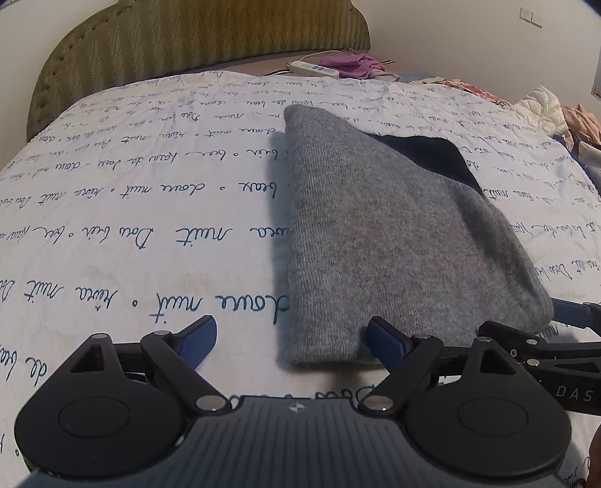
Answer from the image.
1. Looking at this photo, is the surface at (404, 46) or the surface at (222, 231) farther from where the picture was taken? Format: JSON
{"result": "surface at (404, 46)"}
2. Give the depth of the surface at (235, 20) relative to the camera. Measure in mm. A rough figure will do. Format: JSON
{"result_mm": 874}
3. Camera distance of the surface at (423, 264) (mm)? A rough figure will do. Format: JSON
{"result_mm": 181}
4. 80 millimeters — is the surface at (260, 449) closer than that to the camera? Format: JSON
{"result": true}
